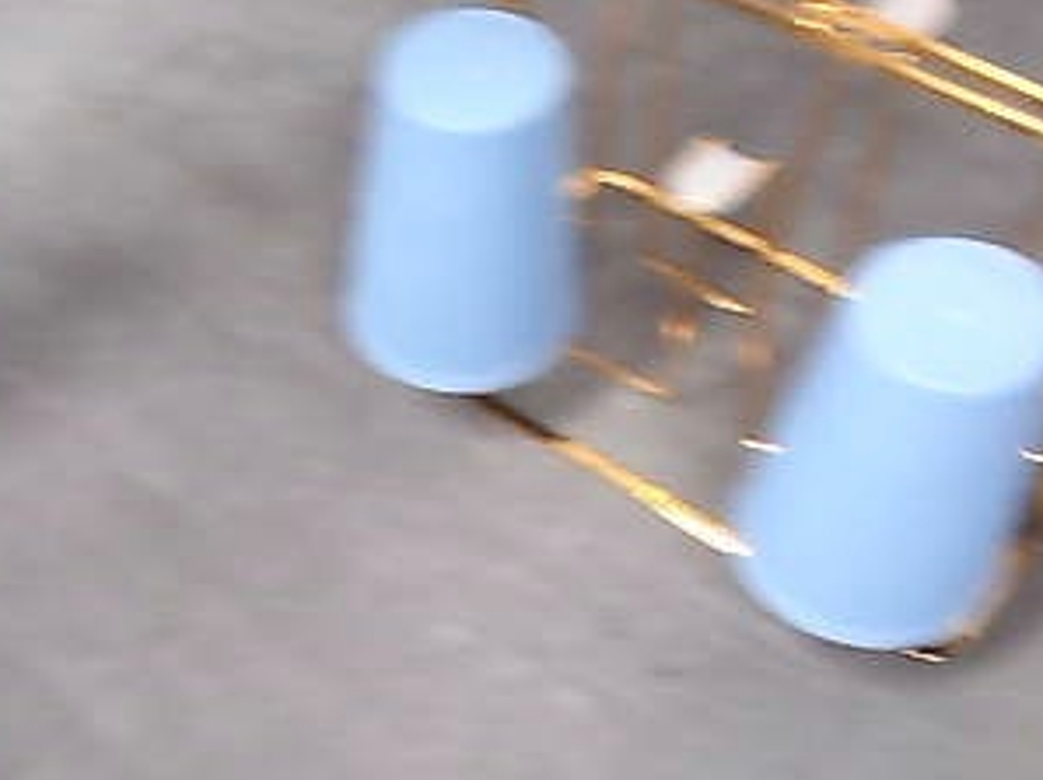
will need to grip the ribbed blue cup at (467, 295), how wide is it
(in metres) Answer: Close to 0.07 m.
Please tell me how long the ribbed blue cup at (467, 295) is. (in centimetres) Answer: Around 13 cm, longest side.
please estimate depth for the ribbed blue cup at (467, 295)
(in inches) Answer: Roughly 20 in from the viewpoint.
